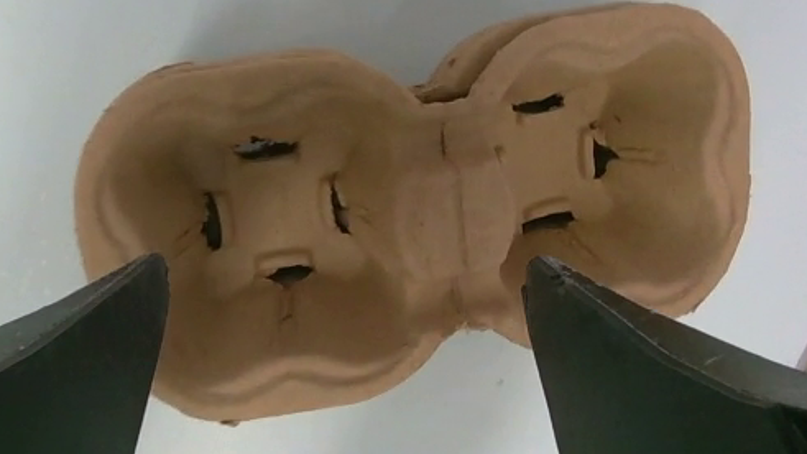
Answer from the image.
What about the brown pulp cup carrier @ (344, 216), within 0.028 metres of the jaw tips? no
